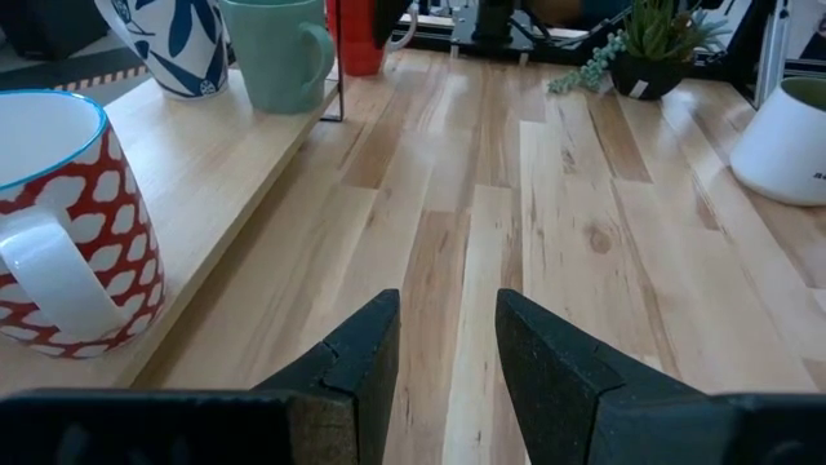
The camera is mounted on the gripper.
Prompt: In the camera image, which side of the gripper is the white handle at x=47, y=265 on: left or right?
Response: left

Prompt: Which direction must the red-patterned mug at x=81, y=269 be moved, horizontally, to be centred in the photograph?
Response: right

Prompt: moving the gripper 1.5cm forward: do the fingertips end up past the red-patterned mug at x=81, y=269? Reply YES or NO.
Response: NO

